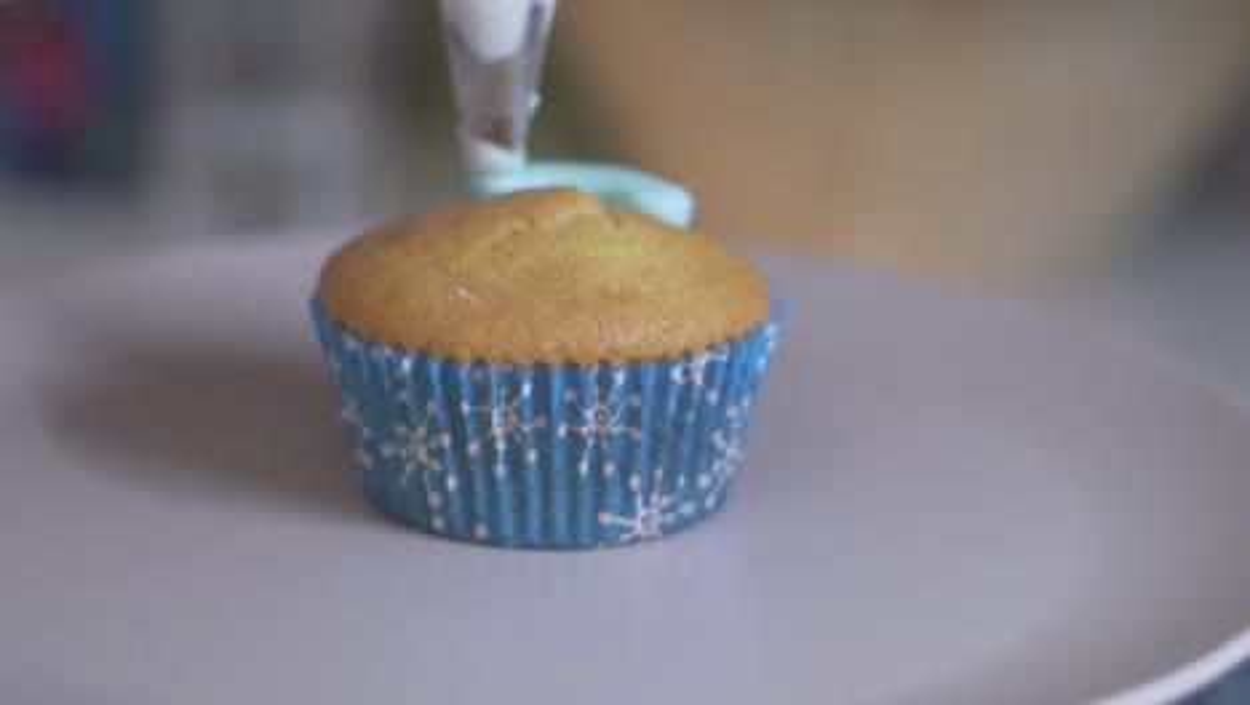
the cupcake at <546, 369> grasp width: 6.6 cm.
the golden brown cake top at <543, 284> length estimate: 6.7 cm.
range to the golden brown cake top at <543, 284>: 37.4 cm.
